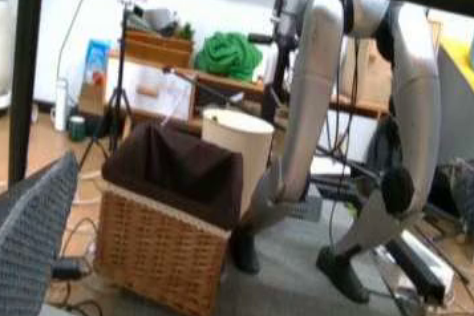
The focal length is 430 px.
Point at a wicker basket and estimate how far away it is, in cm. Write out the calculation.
Location: (159, 251)
Opposite edges: (100, 229), (218, 277)
Span in pixels = √((218 - 100)² + (277 - 229)²) = 127 px
Physical span ≈ 28.7 cm
Depth = focal length × physical span / span in pixels = 430 × 28.7 / 127 = 97.2 cm
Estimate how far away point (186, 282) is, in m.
0.998
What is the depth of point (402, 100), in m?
1.065
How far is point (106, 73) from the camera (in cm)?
233.7
